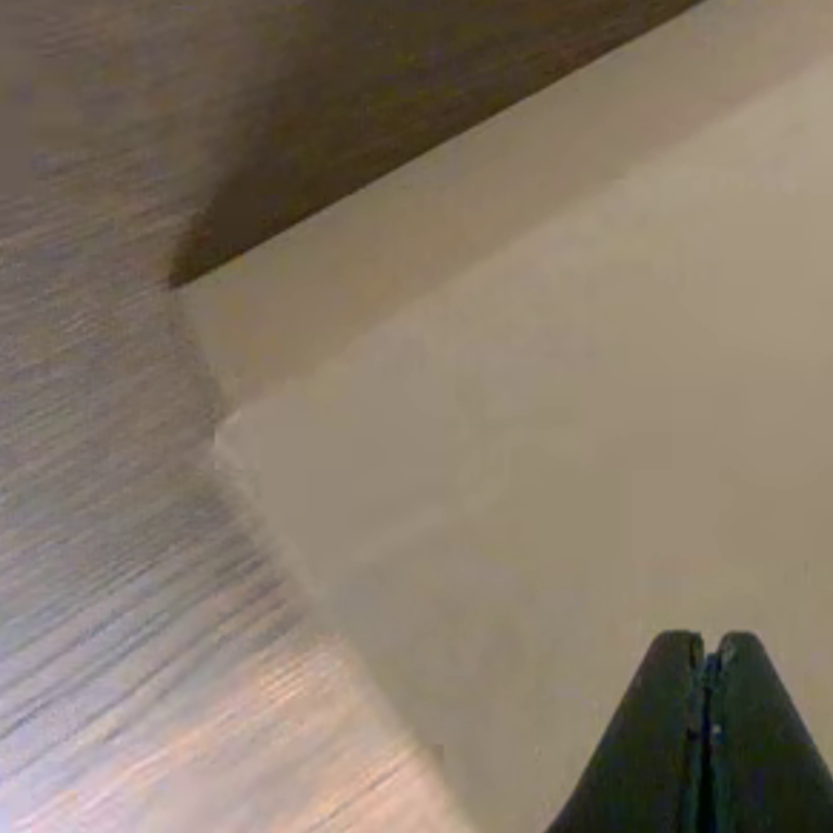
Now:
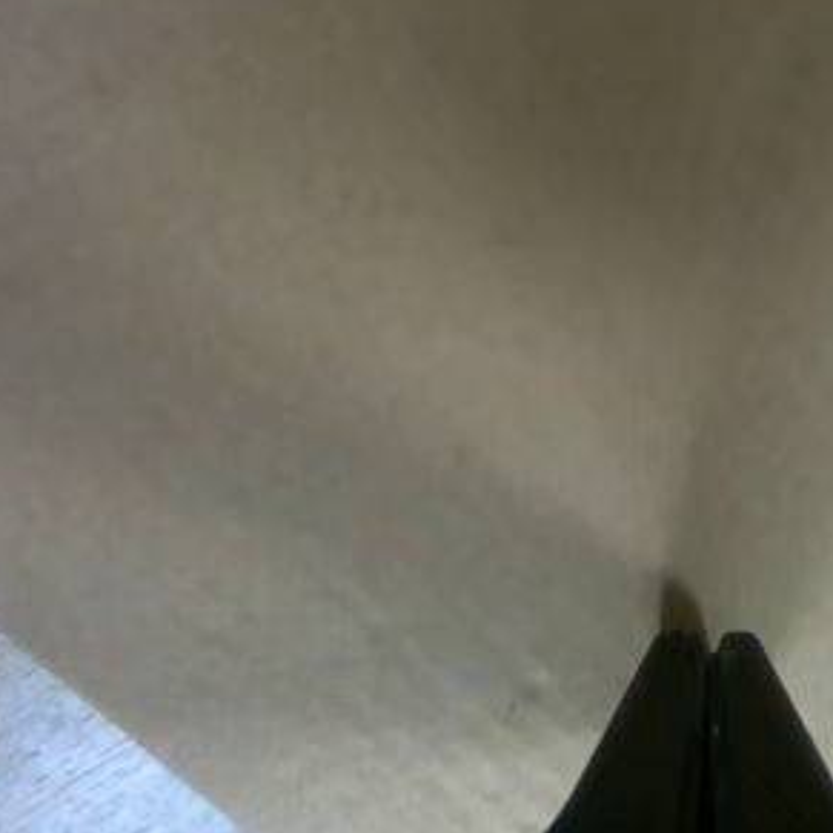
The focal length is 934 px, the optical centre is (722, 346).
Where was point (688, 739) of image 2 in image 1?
on the gripper
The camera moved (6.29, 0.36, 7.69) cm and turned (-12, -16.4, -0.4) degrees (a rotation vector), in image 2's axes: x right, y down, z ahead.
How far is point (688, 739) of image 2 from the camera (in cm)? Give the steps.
Same point in image 1: it moves with the camera, so can't triangulate
Depth ~ 7.1 cm
